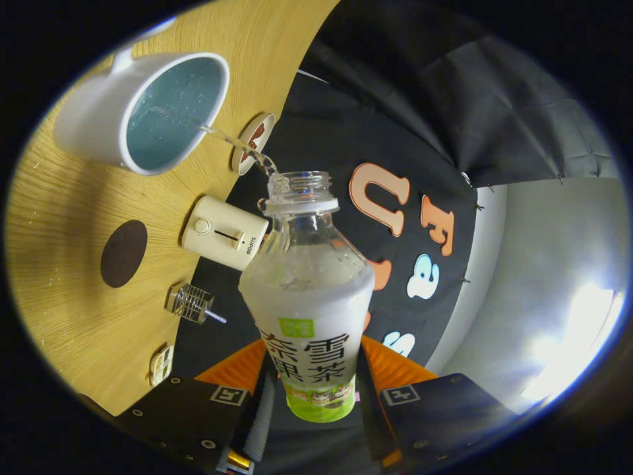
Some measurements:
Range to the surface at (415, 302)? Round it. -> 35 inches
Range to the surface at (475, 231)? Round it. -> 51 inches
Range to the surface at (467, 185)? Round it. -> 48 inches
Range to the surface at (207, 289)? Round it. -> 23 inches
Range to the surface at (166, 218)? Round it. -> 11 inches
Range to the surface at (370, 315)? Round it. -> 31 inches
